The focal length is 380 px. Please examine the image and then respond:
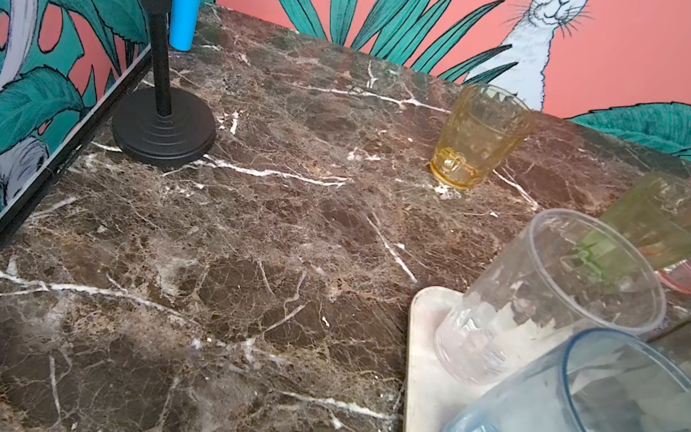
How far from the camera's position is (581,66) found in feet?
2.153

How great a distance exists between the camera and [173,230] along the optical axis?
1.124 ft

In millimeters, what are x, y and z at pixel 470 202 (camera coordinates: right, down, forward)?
(144, -13, 502)

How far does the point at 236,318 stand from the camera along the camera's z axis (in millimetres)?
313

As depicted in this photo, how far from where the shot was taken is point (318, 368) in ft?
1.026

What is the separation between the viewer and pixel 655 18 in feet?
2.007

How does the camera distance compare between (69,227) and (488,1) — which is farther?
(488,1)

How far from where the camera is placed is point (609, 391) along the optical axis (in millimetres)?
253

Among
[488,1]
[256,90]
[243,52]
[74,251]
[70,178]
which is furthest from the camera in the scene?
[488,1]

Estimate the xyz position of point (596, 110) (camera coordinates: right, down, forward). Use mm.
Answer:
(380, -150, 700)

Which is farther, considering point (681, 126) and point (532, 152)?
point (681, 126)

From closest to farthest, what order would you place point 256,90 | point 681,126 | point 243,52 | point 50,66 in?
point 50,66 < point 256,90 < point 243,52 < point 681,126

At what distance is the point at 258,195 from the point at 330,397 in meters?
0.203

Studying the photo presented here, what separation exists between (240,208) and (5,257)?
0.212 meters

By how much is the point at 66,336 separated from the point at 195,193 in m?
0.174

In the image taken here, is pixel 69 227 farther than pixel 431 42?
No

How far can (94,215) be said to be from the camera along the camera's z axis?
324 mm

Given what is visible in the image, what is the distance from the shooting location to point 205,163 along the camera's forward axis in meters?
0.406

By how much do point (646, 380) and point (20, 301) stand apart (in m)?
0.421

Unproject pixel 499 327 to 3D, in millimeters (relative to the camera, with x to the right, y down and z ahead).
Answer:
(105, 75, 295)

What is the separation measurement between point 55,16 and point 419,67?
517 millimetres

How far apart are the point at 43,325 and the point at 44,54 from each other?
0.868ft

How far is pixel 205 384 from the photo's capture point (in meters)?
0.273
